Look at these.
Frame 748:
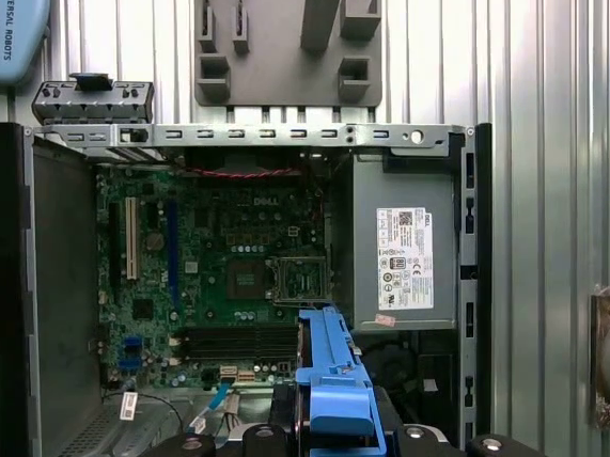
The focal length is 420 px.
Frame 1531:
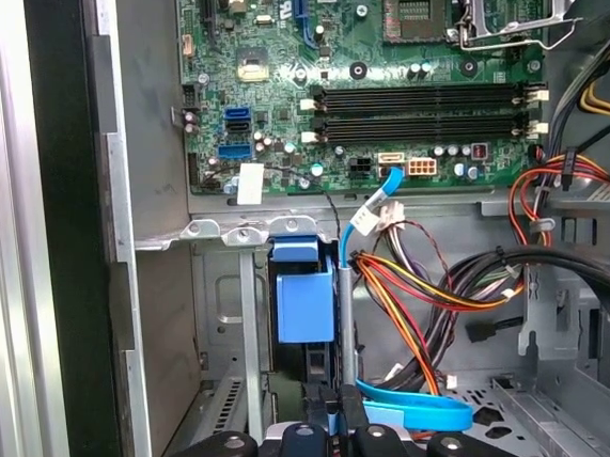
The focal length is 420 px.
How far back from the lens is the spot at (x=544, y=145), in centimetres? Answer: Its depth is about 29.2 centimeters.
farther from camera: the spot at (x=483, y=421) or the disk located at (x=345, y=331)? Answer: The spot at (x=483, y=421) is more distant.
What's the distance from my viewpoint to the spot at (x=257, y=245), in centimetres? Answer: About 15.7 centimeters from the camera.
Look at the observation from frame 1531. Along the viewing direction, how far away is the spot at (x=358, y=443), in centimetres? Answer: The camera is 10.8 centimeters from the spot at (x=358, y=443).
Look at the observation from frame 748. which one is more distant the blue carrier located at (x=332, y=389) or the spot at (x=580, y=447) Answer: The more distant is the spot at (x=580, y=447).
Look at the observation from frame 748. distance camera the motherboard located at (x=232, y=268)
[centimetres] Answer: About 45.4 centimeters from the camera.
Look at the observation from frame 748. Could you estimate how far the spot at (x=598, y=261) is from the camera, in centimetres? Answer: Roughly 49.5 centimeters from the viewpoint.
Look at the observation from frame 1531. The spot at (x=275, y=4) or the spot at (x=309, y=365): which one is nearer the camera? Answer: The spot at (x=309, y=365) is closer to the camera.
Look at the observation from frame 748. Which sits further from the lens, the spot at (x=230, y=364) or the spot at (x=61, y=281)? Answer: The spot at (x=230, y=364) is more distant.
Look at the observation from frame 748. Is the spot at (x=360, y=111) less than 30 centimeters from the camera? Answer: No.
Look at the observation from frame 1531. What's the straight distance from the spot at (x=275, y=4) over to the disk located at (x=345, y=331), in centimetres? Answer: My estimate is 22.9 centimeters.
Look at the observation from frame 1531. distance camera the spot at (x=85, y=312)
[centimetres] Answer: I'd say 14.3 centimeters.
